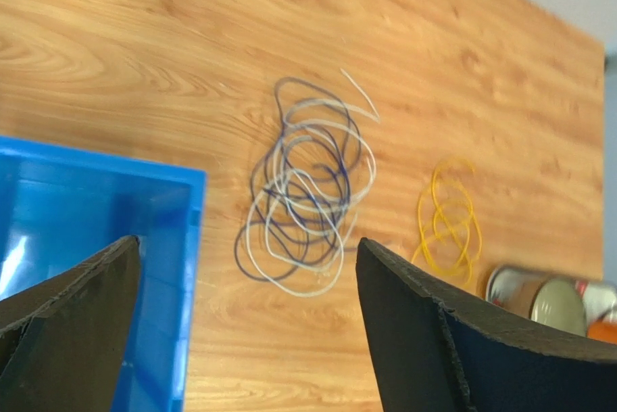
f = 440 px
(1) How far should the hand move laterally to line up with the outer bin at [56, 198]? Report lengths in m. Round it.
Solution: Left: 0.17 m.
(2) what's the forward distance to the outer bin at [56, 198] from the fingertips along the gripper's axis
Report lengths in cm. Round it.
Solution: Around 16 cm.
